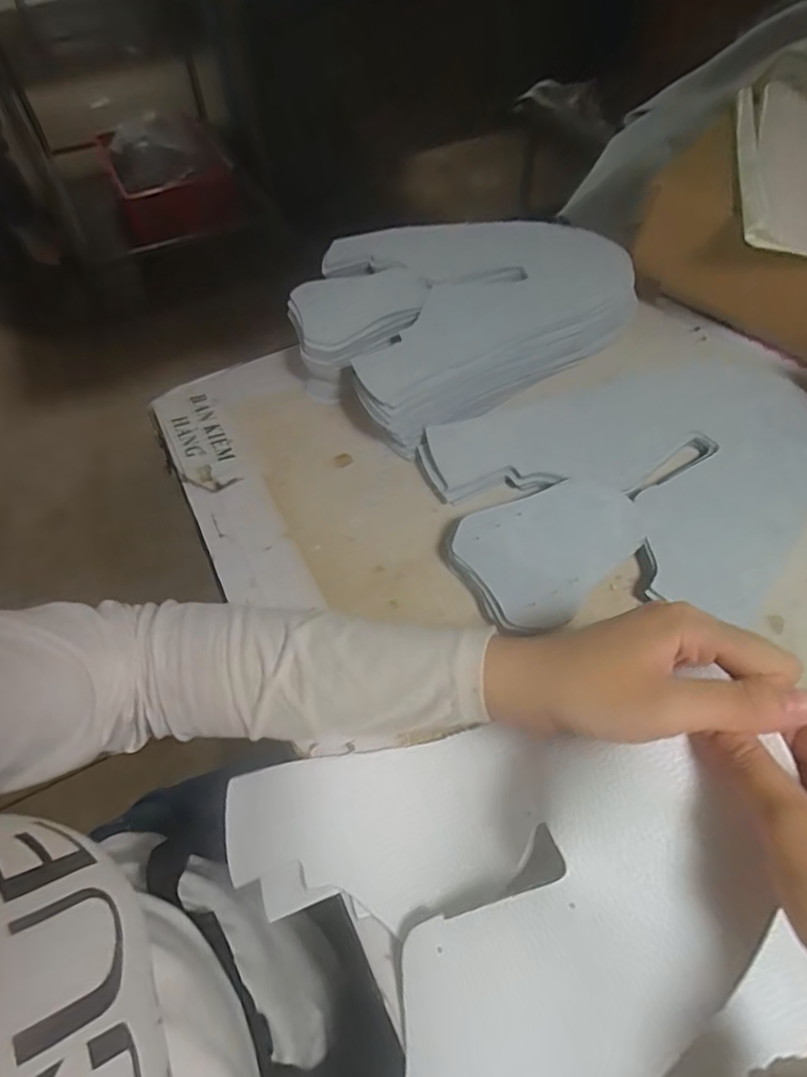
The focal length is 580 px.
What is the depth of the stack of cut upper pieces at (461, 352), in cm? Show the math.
Edge pixels: (315, 392), (598, 234)
Real size ≈ 27.7 cm
Apparent size = sqrt((598 - 315)^2 + (392 - 234)^2) = 324 px
Distance from the camera = focal length * real size / apparent size = 580 * 27.7 / 324 = 49.6 cm
